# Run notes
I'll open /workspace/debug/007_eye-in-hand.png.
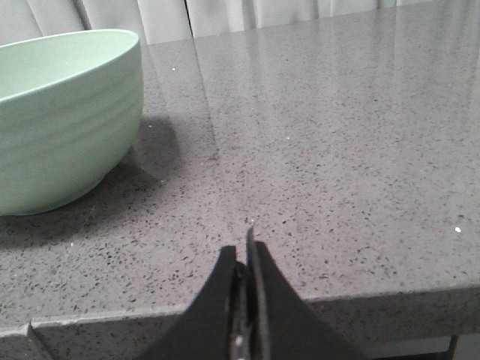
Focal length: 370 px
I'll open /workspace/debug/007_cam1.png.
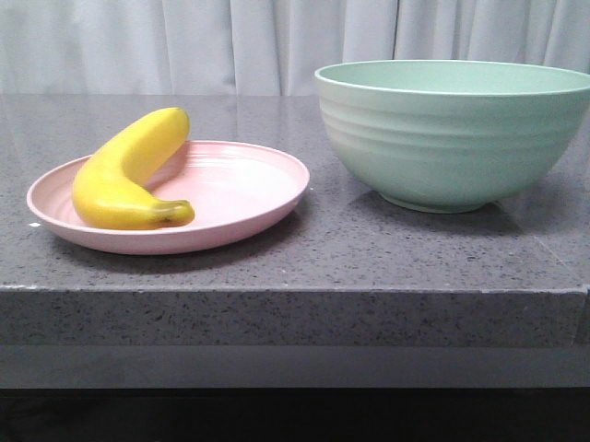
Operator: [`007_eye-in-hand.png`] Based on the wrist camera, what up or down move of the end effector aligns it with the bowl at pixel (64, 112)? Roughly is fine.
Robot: 3 centimetres up
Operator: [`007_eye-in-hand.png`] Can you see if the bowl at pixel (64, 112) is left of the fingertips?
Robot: yep
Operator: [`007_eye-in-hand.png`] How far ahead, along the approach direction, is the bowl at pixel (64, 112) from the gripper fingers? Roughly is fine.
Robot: 11 centimetres
